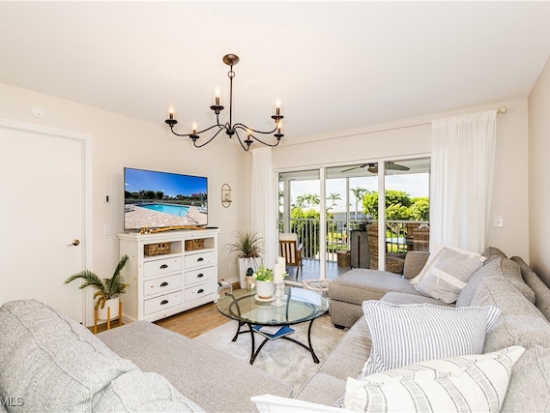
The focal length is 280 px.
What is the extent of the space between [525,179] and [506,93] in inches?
35.1

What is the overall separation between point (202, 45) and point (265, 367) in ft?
7.97

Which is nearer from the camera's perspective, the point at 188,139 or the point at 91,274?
the point at 91,274

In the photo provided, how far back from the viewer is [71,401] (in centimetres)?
62

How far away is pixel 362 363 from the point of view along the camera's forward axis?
1464 millimetres

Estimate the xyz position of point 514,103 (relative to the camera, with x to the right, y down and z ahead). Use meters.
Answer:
(2.48, -1.06, 3.00)

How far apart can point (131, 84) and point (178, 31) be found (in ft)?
3.36

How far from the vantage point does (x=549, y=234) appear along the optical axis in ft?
7.02

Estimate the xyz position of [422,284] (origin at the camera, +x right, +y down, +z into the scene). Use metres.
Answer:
(1.37, 0.73, 2.66)

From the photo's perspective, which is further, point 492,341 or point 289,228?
point 289,228

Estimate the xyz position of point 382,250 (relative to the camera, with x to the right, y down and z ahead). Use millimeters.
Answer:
(1422, 580, 3791)

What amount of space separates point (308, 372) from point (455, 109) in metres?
3.13

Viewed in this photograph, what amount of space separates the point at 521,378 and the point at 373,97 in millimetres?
2628

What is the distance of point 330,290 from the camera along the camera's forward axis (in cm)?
297

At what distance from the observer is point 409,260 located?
3168 millimetres

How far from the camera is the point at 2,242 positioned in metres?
2.49

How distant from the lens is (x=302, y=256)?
4.90 m

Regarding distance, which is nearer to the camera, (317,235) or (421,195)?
(421,195)

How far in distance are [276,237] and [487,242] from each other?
273 centimetres

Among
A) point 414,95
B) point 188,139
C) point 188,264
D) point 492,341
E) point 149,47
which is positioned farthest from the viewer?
point 188,139

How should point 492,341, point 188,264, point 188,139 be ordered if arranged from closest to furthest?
point 492,341 → point 188,264 → point 188,139

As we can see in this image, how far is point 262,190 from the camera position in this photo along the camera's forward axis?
4597mm

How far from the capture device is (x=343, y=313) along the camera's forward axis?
2.90 meters
